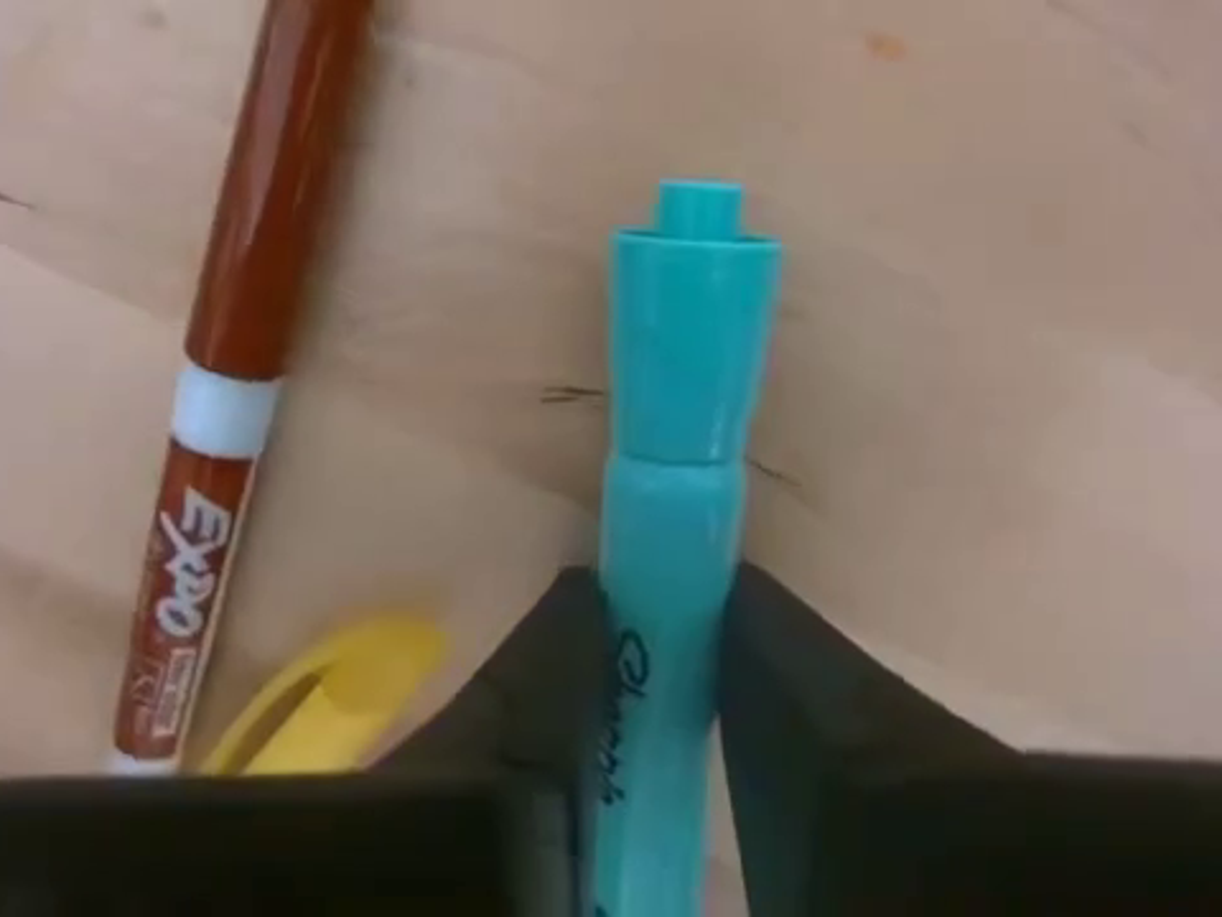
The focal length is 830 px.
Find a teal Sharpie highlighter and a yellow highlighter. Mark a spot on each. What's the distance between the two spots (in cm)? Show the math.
Teal Sharpie highlighter: pixel (673, 459), depth ≈ 8.8 cm
Yellow highlighter: pixel (337, 686), depth ≈ 10.8 cm
Difference across the image ≈ 5.1 cm
Depth difference = 10.8 - 8.8 = 2.0 cm
Total distance = √(difference across the image² + depth difference²) = √(5.1² + 2.0²) = 5.5 cm
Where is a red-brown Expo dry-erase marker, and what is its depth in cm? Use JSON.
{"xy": [235, 383], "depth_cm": 9.4}
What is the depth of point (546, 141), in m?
0.092
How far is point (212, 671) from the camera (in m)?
0.117
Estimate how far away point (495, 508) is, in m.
0.107
